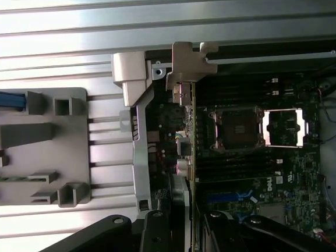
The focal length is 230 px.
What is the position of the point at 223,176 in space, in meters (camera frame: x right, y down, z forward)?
(0.095, 0.086, 0.389)

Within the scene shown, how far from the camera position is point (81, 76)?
40.5 centimetres

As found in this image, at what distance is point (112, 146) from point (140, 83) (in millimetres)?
200

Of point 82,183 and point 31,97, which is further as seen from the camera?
point 82,183

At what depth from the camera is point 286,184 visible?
40.1 centimetres

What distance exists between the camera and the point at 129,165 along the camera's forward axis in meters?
0.412

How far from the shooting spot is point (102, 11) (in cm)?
40.1

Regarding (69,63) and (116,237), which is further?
(69,63)

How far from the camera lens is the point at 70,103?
36.3cm

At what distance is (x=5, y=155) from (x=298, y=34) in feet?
1.848

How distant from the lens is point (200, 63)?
13.1 cm

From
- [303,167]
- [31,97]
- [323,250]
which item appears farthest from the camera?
[303,167]

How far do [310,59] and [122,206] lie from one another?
1.192ft

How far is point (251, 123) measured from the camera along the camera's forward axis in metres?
0.392

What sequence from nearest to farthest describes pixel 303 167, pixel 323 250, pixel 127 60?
1. pixel 323 250
2. pixel 127 60
3. pixel 303 167

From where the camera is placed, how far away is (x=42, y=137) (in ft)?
1.211

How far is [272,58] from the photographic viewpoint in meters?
0.243

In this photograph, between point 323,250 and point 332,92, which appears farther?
point 332,92

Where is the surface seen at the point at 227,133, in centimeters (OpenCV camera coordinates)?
(10.3, 1.4, 39.2)

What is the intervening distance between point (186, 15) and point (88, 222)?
0.412 metres

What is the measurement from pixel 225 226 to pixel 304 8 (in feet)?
1.490

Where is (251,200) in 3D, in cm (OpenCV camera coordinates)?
(14.7, 13.2, 40.1)

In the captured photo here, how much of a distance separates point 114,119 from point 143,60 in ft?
0.631
